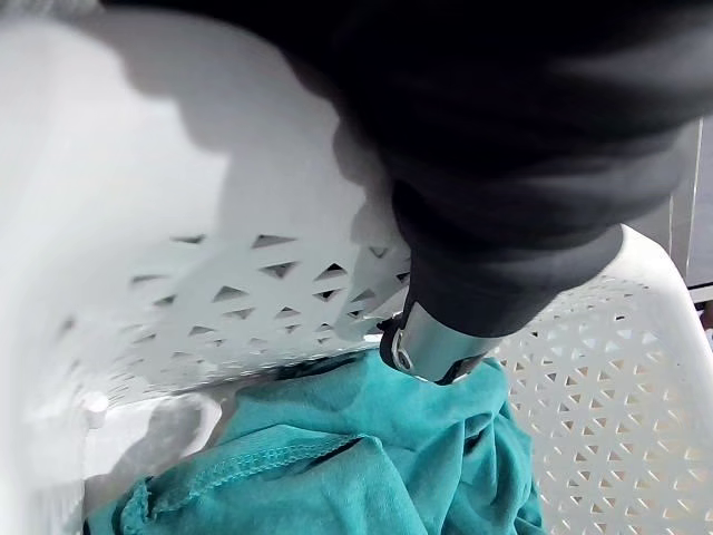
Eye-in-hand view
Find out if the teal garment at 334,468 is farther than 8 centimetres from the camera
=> Yes.
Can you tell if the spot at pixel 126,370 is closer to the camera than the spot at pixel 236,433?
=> Yes.
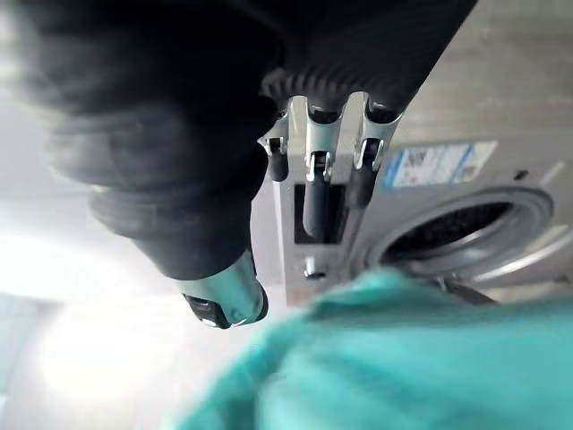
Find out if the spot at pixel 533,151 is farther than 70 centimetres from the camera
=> No.
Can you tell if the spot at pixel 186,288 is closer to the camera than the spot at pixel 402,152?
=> Yes.
